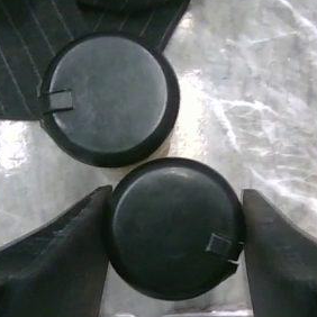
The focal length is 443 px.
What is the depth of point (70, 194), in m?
0.226
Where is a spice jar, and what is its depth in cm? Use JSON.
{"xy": [172, 241], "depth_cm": 12.4}
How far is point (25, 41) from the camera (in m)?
0.218
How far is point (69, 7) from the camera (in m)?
0.224
